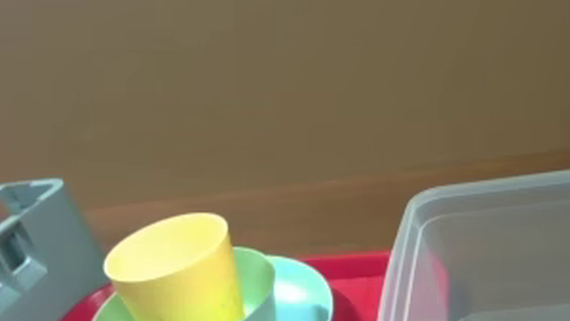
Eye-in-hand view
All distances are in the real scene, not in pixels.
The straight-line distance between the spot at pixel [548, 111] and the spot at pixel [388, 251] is 0.22 metres.
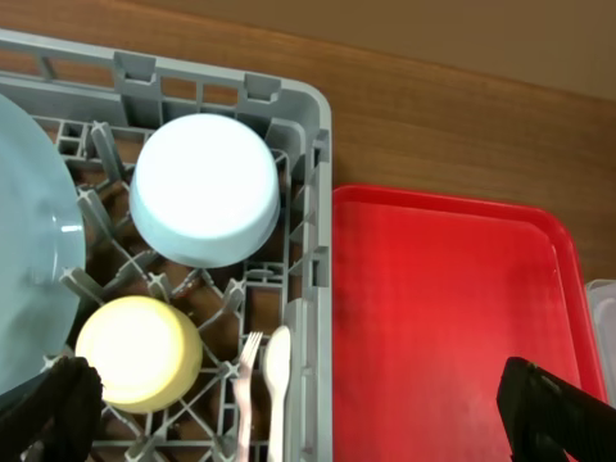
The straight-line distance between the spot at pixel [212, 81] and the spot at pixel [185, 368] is 0.21 metres.
